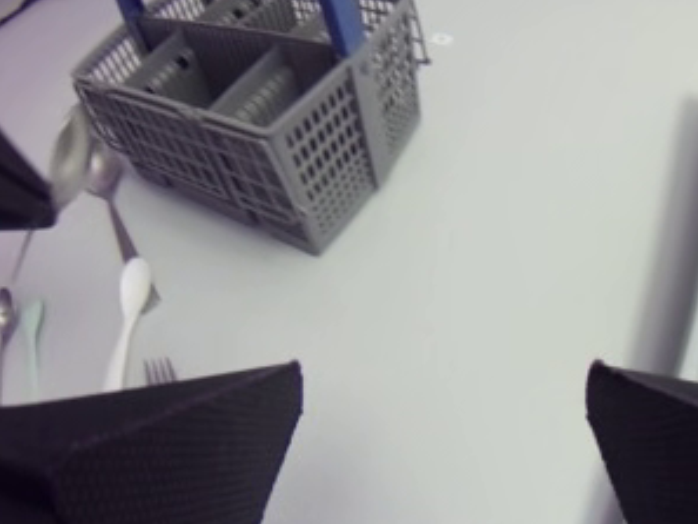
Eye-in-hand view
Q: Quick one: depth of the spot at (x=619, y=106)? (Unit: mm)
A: 374 mm
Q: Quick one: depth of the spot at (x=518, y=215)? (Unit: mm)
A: 339 mm
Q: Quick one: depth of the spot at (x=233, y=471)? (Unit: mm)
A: 81 mm
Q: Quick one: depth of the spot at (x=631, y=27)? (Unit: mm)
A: 428 mm
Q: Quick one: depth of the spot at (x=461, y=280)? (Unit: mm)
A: 322 mm
